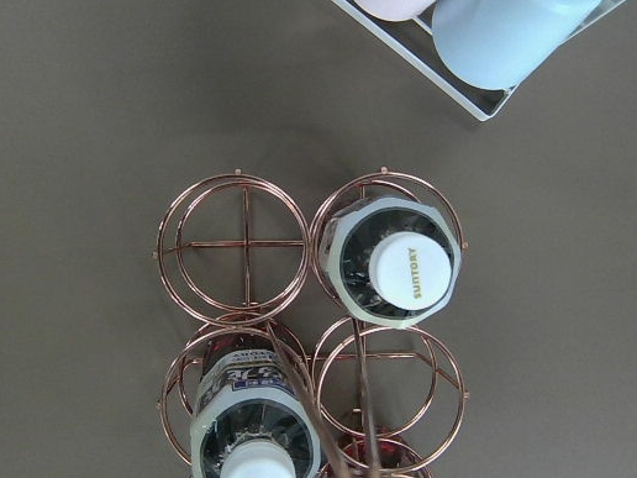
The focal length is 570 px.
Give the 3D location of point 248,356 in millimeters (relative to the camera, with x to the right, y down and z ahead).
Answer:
(-41, 69, 338)

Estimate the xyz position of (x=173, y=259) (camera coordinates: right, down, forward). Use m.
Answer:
(-0.109, 0.016, 0.432)

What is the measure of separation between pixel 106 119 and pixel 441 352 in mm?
310

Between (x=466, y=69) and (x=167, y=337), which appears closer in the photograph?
(x=466, y=69)

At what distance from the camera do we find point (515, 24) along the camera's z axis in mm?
302

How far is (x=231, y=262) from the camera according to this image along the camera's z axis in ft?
1.428

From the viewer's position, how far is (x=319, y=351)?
44.0cm

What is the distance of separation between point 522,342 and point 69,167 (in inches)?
14.64

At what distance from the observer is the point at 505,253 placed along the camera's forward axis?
1.481ft

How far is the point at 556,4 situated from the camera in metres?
0.283

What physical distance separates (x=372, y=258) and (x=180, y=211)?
0.696ft

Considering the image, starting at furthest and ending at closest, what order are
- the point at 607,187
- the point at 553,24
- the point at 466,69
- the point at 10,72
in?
the point at 607,187 > the point at 10,72 > the point at 466,69 > the point at 553,24

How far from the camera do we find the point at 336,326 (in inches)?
17.19

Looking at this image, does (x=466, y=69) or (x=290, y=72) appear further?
(x=290, y=72)

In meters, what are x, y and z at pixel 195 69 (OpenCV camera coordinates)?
(-0.092, -0.127, 0.430)

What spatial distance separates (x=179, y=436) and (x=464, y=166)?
301mm

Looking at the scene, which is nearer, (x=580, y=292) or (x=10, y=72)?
(x=10, y=72)

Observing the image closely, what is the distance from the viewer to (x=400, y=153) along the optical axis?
1.454 feet

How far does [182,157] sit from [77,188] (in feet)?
0.264

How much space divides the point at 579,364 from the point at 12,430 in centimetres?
43.8

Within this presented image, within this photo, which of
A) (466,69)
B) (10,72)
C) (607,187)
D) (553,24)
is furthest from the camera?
(607,187)

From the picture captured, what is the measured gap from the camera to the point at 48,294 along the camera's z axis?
42.5 cm

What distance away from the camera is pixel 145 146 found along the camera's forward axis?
0.428 m
